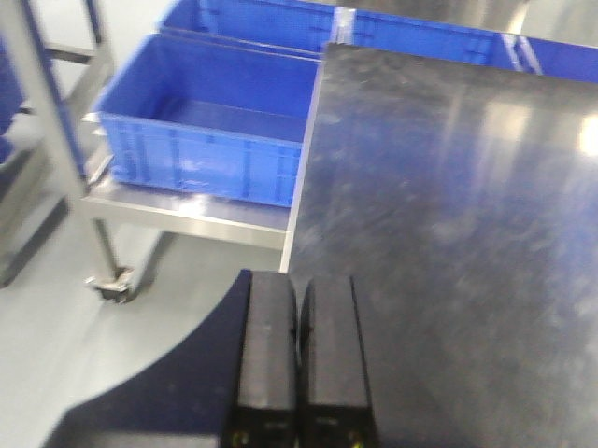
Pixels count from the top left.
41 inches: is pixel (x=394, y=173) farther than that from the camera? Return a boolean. False
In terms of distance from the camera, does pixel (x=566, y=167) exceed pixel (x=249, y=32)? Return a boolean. False
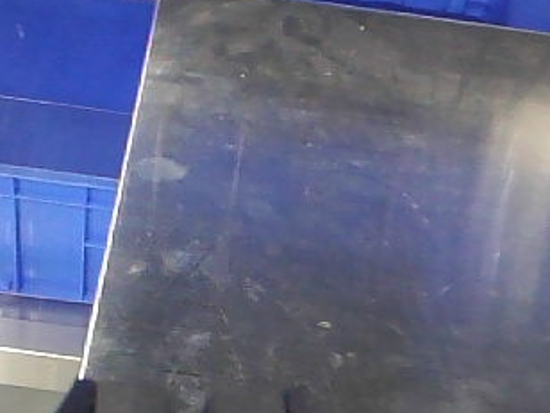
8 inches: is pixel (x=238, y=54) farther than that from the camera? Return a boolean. True
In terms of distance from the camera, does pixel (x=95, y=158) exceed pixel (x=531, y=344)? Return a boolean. True
